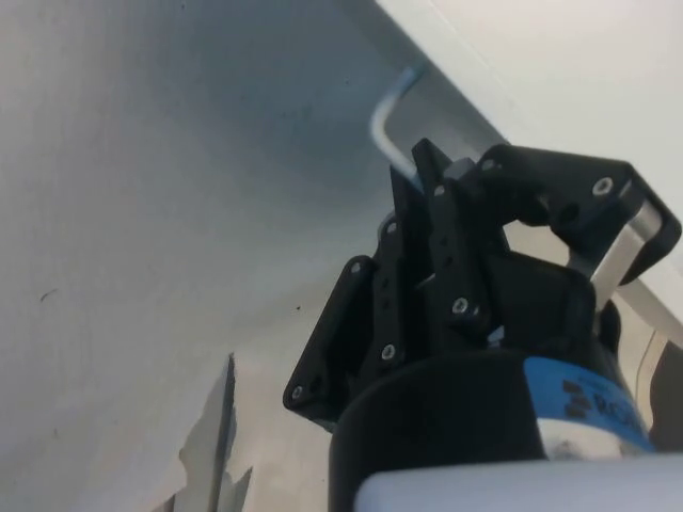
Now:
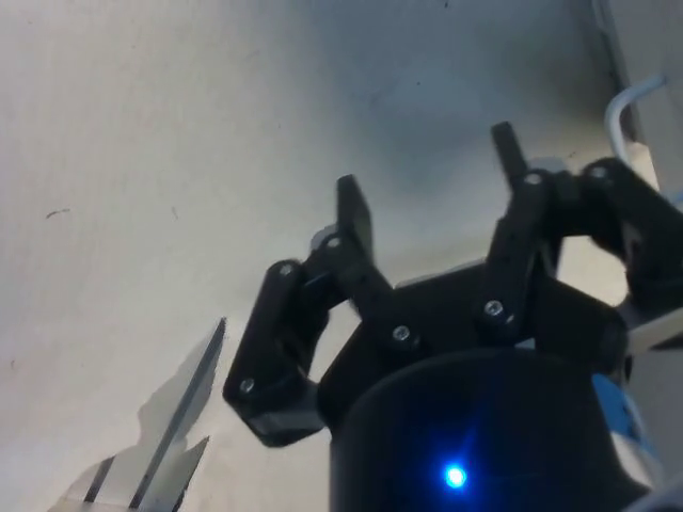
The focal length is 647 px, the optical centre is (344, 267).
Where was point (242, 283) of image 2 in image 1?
[236, 318]
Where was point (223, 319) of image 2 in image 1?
[231, 355]
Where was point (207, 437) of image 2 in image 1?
[250, 468]
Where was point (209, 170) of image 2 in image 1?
[168, 222]
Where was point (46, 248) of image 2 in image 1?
[49, 326]
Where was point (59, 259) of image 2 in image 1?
[63, 334]
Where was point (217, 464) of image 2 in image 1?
[270, 492]
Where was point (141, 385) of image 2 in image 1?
[173, 431]
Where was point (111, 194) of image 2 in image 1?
[88, 267]
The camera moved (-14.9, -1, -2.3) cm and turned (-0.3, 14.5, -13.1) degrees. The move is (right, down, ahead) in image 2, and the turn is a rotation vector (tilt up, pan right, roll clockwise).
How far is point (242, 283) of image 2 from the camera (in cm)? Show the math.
Match in image 1: (236, 318)
Lens distortion: small
Without the rotation = (236, 318) rotated by (0.3, -14.5, 13.1) degrees = (48, 271)
Parallax in x = 48 - 242 = -194 px
Pixels from centre = 48 - 344 = -296 px
Depth = (focal length * move right - pixels from centre * move ahead) / parallax = (647 * (-14.9) - (-296) * (-2.3)) / (-194) = (-9640.3 - 680.8) / (-194) = -10321.1 / (-194) = 53.2 cm
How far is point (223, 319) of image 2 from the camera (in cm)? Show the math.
Match in image 1: (231, 355)
Lens distortion: small
Without the rotation = (231, 355) rotated by (0.3, -14.5, 13.1) degrees = (33, 309)
Parallax in x = 33 - 223 = -190 px
Pixels from centre = 33 - 344 = -311 px
Depth = (focal length * move right - pixels from centre * move ahead) / parallax = (647 * (-14.9) - (-311) * (-2.3)) / (-190) = (-9640.3 - 715.3) / (-190) = -10355.6 / (-190) = 54.5 cm
